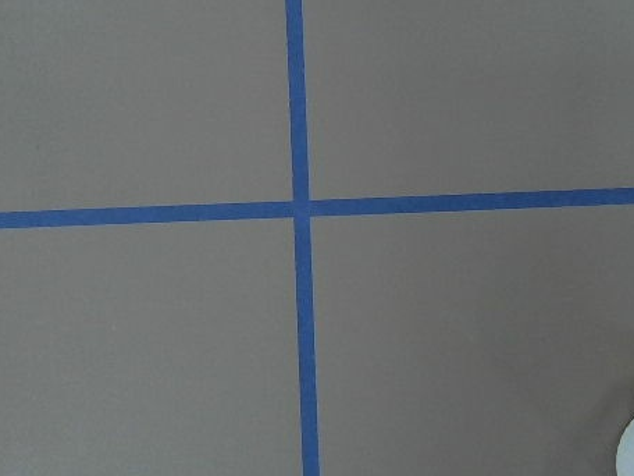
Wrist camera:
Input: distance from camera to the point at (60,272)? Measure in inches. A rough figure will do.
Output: Around 15 in
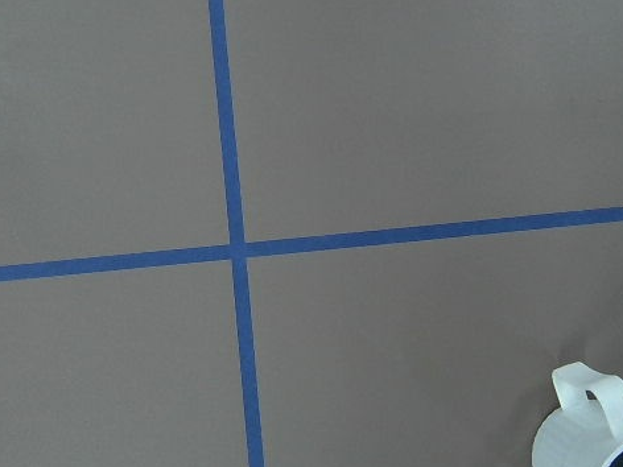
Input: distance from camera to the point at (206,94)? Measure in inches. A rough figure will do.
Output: Around 16 in
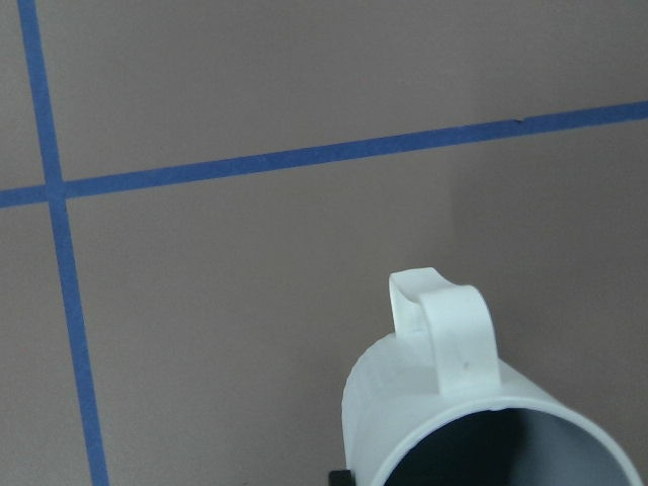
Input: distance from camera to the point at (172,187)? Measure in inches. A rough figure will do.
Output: Around 10 in
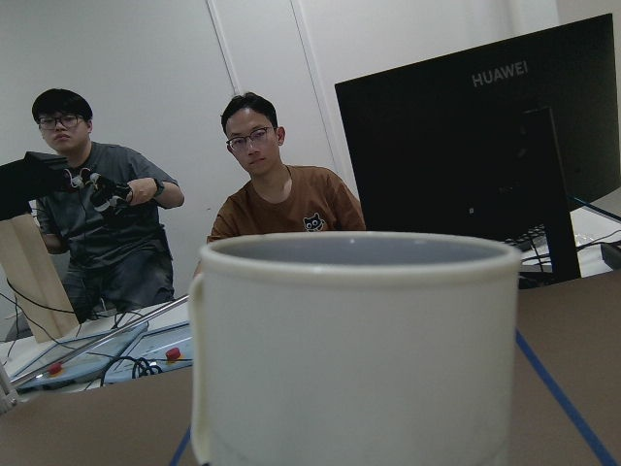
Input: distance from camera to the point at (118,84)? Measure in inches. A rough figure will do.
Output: Around 96 in
